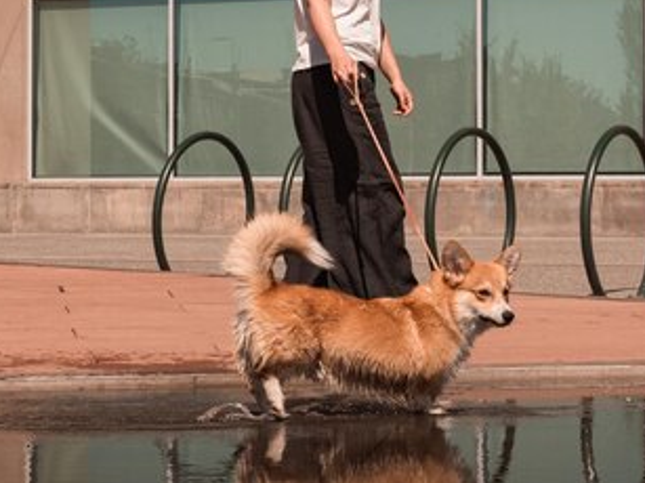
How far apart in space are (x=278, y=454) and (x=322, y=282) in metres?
2.01

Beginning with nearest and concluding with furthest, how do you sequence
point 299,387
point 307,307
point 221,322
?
point 307,307
point 299,387
point 221,322

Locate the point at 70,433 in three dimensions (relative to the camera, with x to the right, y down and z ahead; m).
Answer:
(-0.88, 0.67, 8.41)

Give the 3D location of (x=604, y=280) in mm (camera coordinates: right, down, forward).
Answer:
(1923, 265, 16583)

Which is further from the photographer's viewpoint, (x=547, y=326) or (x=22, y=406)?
(x=547, y=326)

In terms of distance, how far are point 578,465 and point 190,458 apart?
1.22 m

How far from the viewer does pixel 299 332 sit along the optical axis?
8463 millimetres

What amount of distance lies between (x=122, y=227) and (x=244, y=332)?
15502 mm

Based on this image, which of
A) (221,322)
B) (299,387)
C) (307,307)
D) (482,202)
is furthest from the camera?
(482,202)

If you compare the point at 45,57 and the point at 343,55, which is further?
the point at 45,57

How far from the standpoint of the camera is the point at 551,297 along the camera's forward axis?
13.2 meters

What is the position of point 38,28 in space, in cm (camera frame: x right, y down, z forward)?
(-300, -226, 2535)

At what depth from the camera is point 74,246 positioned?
20.3 m

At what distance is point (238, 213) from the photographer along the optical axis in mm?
23392

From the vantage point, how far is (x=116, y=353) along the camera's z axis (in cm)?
1093

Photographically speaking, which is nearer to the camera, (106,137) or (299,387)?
(299,387)

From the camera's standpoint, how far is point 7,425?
8.71 metres

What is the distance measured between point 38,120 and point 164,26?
69.4 inches

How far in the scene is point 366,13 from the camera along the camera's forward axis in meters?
9.84

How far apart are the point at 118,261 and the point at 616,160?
22.5 ft

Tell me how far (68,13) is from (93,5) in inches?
11.5

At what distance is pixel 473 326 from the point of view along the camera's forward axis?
28.9 ft

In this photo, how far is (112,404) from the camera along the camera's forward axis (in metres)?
9.56
